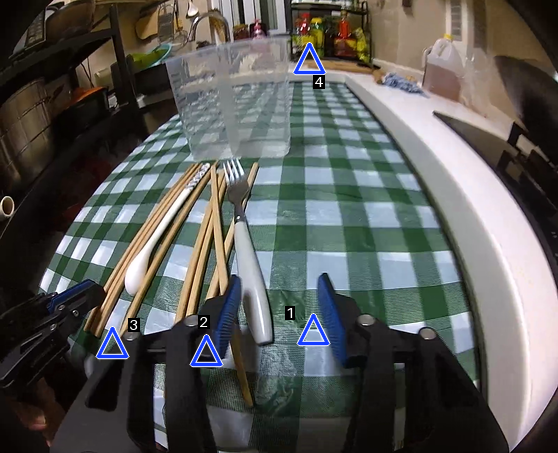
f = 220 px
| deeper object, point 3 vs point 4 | point 4 |
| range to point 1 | 12.6 centimetres |
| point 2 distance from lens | 6.5 centimetres |
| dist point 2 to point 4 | 116.3 centimetres |
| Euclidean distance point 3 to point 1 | 15.9 centimetres |
